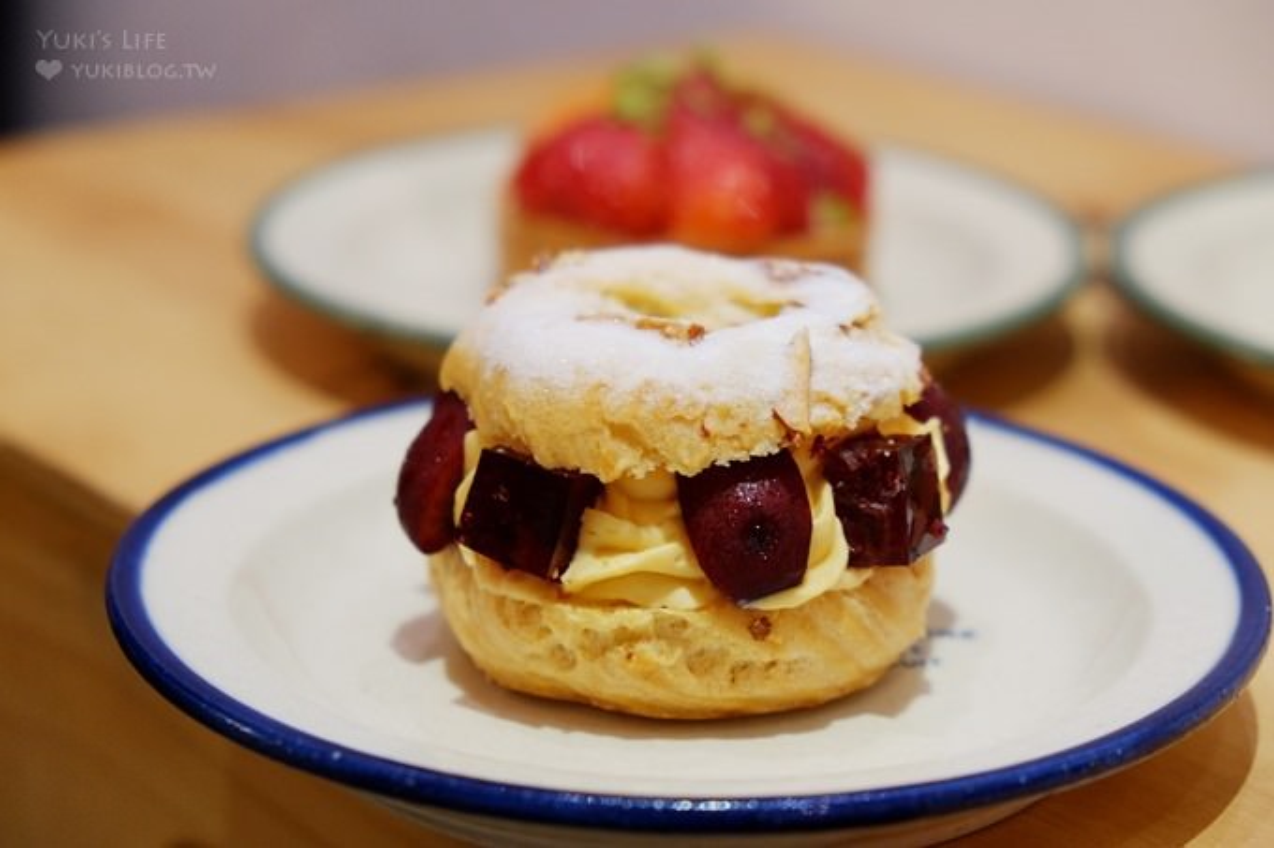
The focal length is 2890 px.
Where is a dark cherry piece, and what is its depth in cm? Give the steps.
Location: (433, 474)
Opposite edges: (420, 549), (450, 392)
Apparent size = √((450 − 420)² + (549 − 392)²) = 160 px
Physical size ≈ 2.6 cm
Distance = focal length × physical size ÷ apparent size = 2890 × 2.6 ÷ 160 = 47.0 cm
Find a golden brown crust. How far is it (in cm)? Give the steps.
Location: (681, 644)
Opposite edges: (452, 629), (905, 648)
Apparent size = √((905 − 452)² + (648 − 629)²) = 453 px
Physical size ≈ 7.1 cm
Distance = focal length × physical size ÷ apparent size = 2890 × 7.1 ÷ 453 = 45.3 cm
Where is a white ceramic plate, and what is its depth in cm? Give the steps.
Location: (448, 240)
Opposite edges: (251, 234), (1078, 251)
Apparent size = √((1078 − 251)² + (251 − 234)²) = 827 px
Physical size ≈ 19.2 cm
Distance = focal length × physical size ÷ apparent size = 2890 × 19.2 ÷ 827 = 67.1 cm
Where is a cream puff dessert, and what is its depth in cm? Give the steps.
Location: (682, 482)
Opposite edges: (401, 482), (958, 487)
Apparent size = √((958 − 401)² + (487 − 482)²) = 557 px
Physical size ≈ 8.6 cm
Distance = focal length × physical size ÷ apparent size = 2890 × 8.6 ÷ 557 = 44.6 cm
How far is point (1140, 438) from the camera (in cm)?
58.0
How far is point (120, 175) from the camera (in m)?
0.742
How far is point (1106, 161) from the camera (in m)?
0.786
